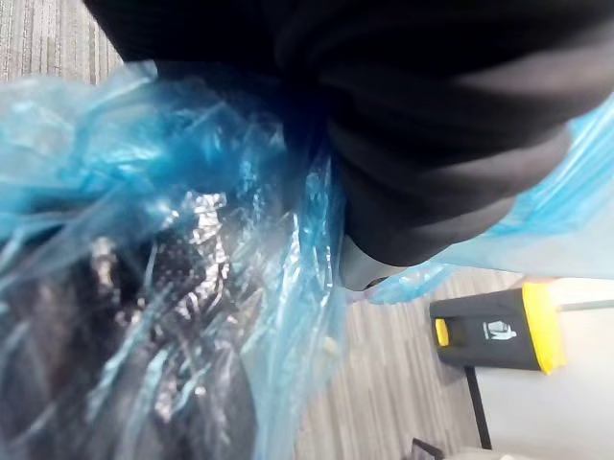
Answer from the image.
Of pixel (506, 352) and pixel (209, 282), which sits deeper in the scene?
Pixel (506, 352).

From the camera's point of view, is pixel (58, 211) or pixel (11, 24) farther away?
Pixel (11, 24).

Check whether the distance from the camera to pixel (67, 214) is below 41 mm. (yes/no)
No.

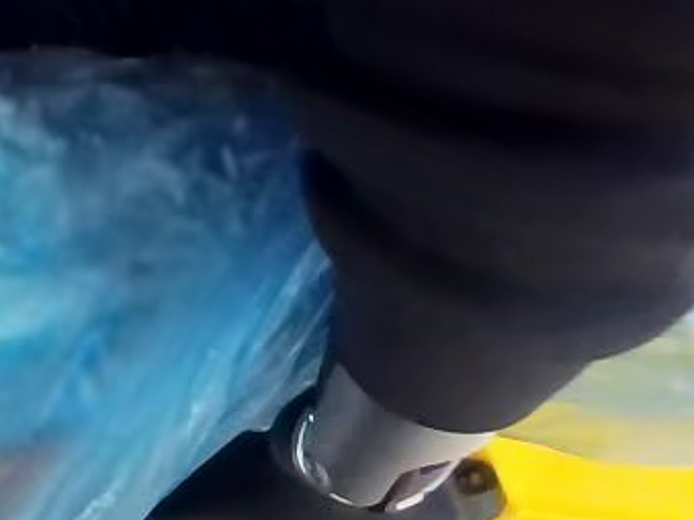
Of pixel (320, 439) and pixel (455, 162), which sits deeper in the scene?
Pixel (320, 439).

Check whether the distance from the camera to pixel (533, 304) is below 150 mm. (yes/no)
Yes.

